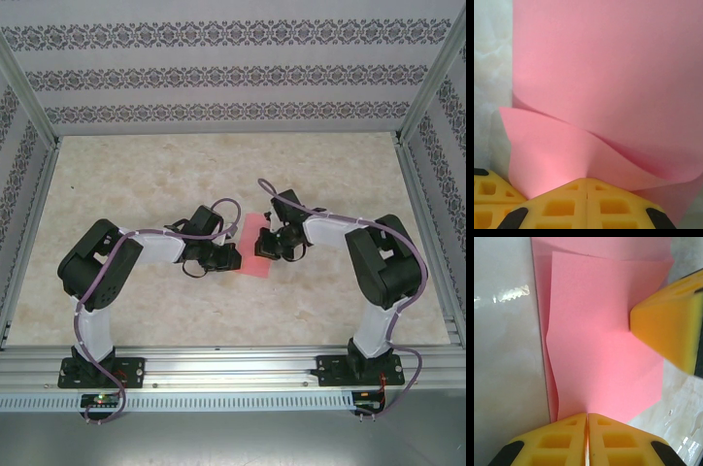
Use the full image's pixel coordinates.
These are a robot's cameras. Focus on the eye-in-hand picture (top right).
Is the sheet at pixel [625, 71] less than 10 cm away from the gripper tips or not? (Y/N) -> Y.
